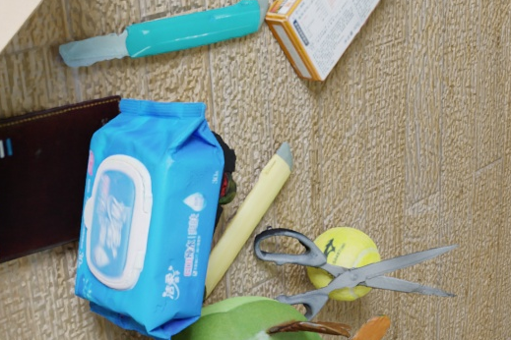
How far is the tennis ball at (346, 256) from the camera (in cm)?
80.2
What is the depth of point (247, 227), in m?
0.729
